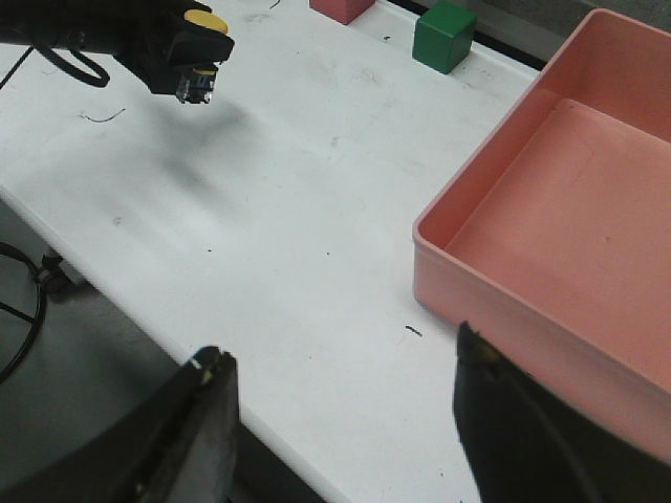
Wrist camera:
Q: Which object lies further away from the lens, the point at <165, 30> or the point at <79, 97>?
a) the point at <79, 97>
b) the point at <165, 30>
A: a
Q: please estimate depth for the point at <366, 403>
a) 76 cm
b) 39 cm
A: b
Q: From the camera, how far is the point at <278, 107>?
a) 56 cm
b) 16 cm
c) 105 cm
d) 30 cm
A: a
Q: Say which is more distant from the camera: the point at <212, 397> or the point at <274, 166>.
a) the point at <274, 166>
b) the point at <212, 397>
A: a
